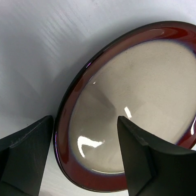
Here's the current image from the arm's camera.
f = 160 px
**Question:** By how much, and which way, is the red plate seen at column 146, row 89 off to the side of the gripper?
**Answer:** Right by 6.3 centimetres.

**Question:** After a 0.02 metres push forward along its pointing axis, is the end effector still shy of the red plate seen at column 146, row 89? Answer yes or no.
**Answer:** Yes.

